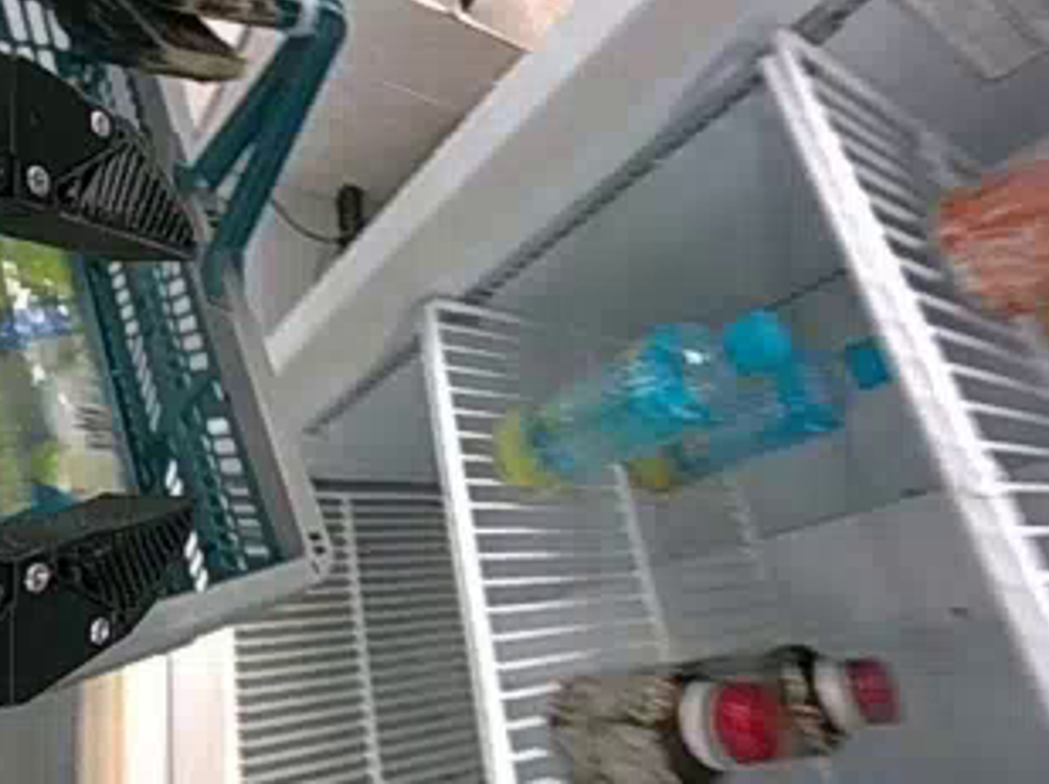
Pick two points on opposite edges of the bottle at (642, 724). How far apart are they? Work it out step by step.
Physical span ≈ 13.1 cm
Edges: (551, 724), (782, 724)
Apparent span = 782 - 551 = 231 px
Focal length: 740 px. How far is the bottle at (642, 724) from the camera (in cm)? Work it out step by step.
Depth = focal length · physical span / apparent span = 740 · 13.1 / 231 = 42.0 cm
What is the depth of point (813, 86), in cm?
35.8
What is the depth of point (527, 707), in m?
0.47
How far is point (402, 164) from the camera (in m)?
1.56
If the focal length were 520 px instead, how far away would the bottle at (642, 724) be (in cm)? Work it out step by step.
Depth = focal length · physical span / apparent span = 520 · 13.1 / 231 = 29.5 cm
